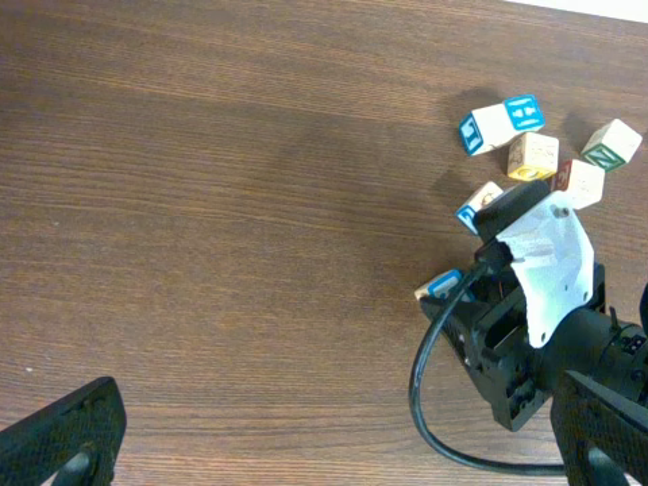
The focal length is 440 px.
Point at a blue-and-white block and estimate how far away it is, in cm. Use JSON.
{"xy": [494, 123], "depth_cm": 37.1}
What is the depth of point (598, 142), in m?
0.39
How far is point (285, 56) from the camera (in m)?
0.39
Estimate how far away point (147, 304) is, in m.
0.33
